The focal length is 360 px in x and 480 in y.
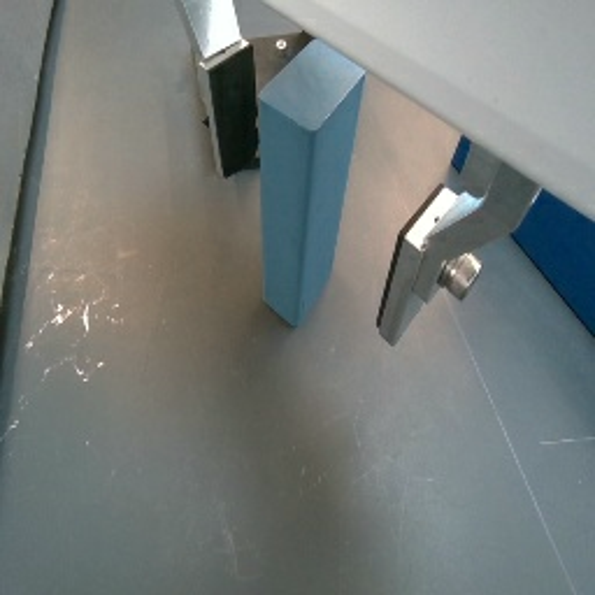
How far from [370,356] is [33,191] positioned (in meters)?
0.235

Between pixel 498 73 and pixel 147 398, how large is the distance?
0.179 meters

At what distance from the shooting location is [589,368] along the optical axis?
0.204 m

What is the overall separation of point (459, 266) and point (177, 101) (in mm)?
253

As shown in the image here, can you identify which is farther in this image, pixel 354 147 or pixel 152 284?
pixel 354 147

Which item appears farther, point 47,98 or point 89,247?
point 47,98

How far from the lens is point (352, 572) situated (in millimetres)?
156

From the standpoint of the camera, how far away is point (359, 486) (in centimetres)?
17.2

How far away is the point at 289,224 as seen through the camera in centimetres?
15.7

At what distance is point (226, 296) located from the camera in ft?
0.701

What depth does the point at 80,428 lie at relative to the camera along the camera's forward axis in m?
0.177

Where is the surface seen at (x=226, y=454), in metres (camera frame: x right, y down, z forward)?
(-0.031, 0.057, 0.175)

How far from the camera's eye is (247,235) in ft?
0.768

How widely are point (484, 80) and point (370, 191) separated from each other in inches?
7.81

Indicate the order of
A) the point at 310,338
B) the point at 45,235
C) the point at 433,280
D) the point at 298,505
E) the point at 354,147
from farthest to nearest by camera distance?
the point at 354,147, the point at 45,235, the point at 310,338, the point at 298,505, the point at 433,280

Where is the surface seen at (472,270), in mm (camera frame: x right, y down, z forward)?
(58, -6, 114)

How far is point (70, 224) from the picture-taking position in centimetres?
23.1

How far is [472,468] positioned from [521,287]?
0.101m

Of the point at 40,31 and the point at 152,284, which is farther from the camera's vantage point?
the point at 40,31

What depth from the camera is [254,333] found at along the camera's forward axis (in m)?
0.204

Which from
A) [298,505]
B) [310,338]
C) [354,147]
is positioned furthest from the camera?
[354,147]

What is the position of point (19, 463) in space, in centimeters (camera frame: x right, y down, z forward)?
(-12.7, 5.9, 16.9)

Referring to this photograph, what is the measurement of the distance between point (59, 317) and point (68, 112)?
145 mm
